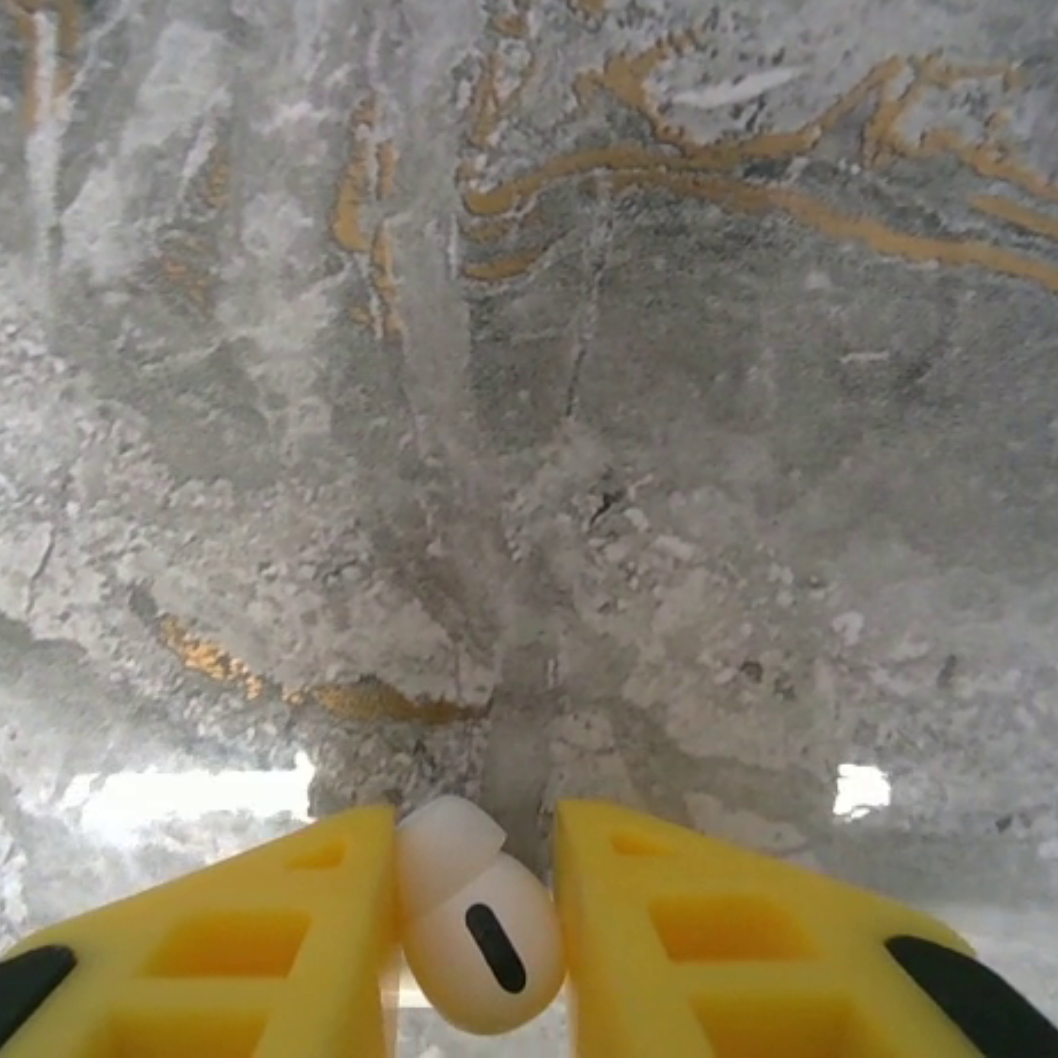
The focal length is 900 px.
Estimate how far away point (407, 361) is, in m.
0.085
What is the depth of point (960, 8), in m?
0.072
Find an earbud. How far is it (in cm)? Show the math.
Position in the image: (478, 921)
Edges: (405, 946), (541, 883)
Span in pixels = √((541 − 405)² + (946 − 883)²) = 150 px
True span ≈ 1.5 cm
Depth = focal length × true span ÷ span in pixels = 900 × 1.5 ÷ 150 = 9.0 cm
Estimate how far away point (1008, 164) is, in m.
0.074
